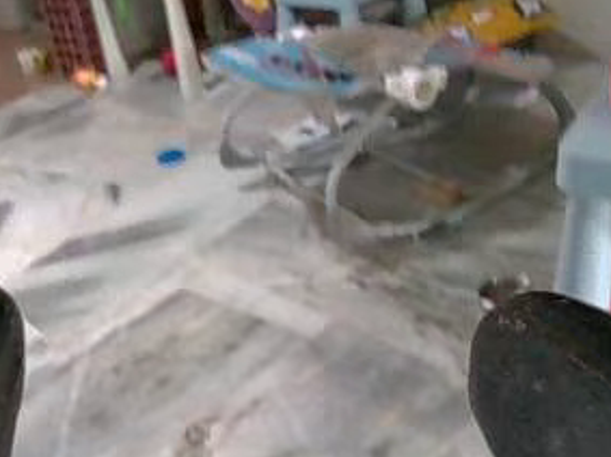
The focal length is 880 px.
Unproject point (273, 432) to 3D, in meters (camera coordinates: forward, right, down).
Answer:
(1.241, -0.048, 0.291)

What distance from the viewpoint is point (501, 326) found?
0.100m

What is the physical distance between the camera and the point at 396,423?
122.8cm

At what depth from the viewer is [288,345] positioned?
1.396 m

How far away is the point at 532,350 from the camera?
91mm

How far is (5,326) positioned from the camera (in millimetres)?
105

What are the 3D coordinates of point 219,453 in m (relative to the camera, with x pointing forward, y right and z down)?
(1.215, -0.122, 0.318)

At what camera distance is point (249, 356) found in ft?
4.550

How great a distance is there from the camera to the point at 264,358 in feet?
4.520

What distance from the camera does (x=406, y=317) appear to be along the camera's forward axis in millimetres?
1426

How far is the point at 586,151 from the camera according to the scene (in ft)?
2.911
